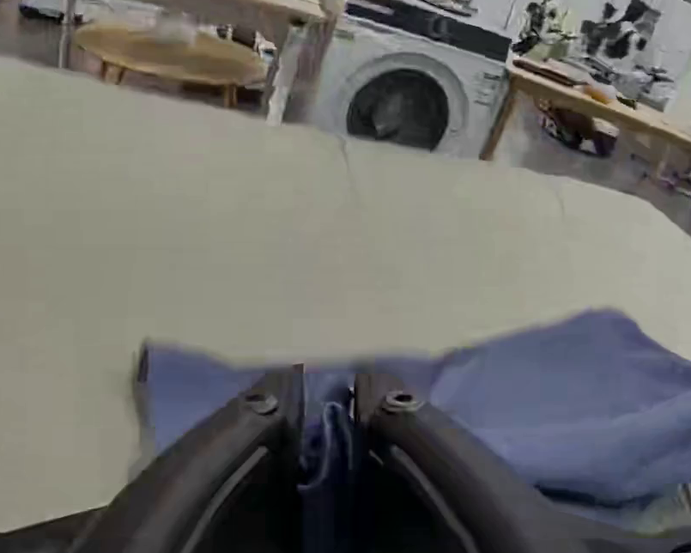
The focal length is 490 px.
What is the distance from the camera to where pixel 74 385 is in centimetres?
33.9

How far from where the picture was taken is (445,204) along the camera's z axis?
2.787 ft

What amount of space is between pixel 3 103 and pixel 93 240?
36.9 cm

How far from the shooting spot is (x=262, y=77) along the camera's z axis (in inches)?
62.97

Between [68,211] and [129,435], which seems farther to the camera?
[68,211]

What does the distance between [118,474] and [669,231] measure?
4.365ft

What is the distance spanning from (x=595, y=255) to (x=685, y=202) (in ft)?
14.419

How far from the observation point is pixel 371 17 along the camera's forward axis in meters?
1.286

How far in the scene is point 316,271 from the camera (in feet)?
1.880

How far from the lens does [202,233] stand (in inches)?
21.76

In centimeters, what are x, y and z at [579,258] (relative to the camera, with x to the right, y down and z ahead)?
(42.4, -1.5, 83.3)

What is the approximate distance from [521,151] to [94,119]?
3.694m

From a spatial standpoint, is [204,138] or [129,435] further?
[204,138]

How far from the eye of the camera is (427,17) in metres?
1.309

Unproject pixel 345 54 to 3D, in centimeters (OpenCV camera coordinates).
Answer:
(0.4, -65.6, 134.7)

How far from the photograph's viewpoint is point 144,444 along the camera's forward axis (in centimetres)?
32.9

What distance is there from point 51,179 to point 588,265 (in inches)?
33.69

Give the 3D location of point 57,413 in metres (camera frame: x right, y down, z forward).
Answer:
(-0.205, 0.111, 0.314)

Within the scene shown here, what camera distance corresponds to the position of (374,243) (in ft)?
2.191

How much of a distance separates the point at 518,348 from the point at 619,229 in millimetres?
667

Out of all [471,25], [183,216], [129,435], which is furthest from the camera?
[471,25]

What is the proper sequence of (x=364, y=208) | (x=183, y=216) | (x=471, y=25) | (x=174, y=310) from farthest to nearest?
1. (x=471, y=25)
2. (x=364, y=208)
3. (x=183, y=216)
4. (x=174, y=310)

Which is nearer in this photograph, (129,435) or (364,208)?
(129,435)
